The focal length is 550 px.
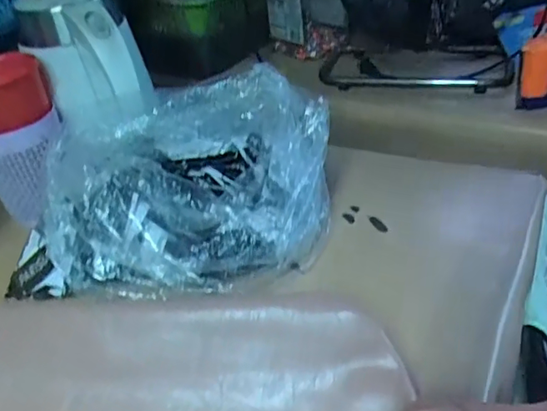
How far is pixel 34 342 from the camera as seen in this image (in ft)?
1.349

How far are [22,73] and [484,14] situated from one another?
2.374 ft

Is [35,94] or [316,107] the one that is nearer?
[316,107]

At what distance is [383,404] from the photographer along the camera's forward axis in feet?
1.178

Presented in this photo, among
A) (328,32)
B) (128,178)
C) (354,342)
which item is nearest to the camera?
(354,342)

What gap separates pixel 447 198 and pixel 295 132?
0.190 meters

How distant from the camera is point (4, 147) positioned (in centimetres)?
57.1

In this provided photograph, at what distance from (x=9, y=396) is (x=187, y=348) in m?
0.129

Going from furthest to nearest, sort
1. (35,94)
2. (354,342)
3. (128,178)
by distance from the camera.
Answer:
1. (35,94)
2. (128,178)
3. (354,342)

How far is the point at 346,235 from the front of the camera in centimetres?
52.7

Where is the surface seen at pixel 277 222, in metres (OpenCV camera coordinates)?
(0.004, 0.016, 0.532)

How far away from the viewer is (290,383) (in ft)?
1.236

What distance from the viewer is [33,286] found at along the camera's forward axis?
52.3 cm

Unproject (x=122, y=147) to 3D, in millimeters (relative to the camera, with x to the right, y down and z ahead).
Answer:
(-139, -53, 506)

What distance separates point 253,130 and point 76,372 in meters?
0.300

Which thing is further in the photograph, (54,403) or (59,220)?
(59,220)

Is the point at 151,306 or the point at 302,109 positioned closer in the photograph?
the point at 151,306

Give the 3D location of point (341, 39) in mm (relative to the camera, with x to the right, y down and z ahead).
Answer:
(123, -299, 997)

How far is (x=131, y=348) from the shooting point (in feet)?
1.314

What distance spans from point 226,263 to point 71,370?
0.471 feet

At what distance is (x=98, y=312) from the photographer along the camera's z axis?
417 millimetres

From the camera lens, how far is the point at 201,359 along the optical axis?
1.278 feet

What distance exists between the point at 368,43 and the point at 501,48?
218mm
